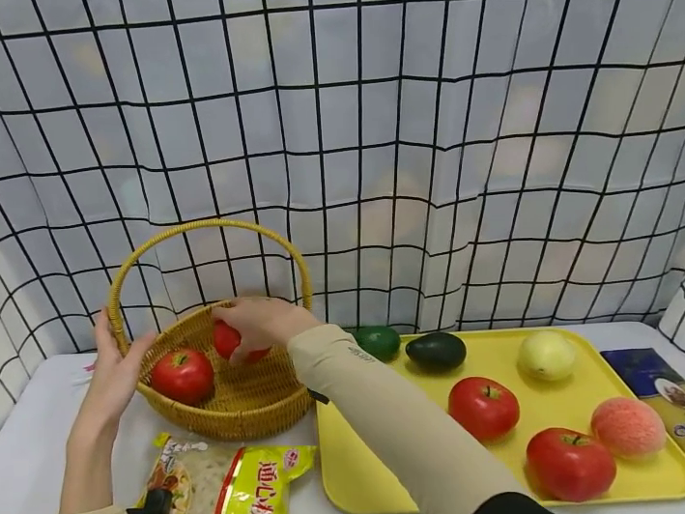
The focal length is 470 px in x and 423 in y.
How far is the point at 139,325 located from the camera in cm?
74.2

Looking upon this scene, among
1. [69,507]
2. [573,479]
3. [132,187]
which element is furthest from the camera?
[132,187]

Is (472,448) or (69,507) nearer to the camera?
(472,448)

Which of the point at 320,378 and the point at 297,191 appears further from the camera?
the point at 297,191

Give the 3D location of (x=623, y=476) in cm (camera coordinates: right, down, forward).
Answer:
(31.3, 27.4, 54.5)

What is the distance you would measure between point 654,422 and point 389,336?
334 millimetres

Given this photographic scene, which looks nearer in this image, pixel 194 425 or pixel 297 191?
pixel 194 425

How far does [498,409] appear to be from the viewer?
0.574m

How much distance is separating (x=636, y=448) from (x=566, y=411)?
0.293ft

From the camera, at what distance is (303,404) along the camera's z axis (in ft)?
1.998

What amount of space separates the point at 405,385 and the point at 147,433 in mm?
399

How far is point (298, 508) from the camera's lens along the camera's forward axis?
1.660 ft

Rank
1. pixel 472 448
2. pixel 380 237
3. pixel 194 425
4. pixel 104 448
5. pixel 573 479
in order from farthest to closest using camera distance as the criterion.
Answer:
pixel 380 237
pixel 194 425
pixel 573 479
pixel 104 448
pixel 472 448

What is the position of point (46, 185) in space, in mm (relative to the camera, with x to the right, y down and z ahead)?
(-392, -106, 596)

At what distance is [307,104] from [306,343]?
323mm

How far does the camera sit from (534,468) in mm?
523

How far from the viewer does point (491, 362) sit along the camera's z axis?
697mm

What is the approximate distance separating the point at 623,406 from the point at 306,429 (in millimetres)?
377

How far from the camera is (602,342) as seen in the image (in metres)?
0.750

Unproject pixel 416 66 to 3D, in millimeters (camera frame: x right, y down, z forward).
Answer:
(85, -244, 574)

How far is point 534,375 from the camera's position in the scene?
672 mm

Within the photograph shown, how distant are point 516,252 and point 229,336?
452mm

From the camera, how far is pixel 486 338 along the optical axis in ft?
2.340
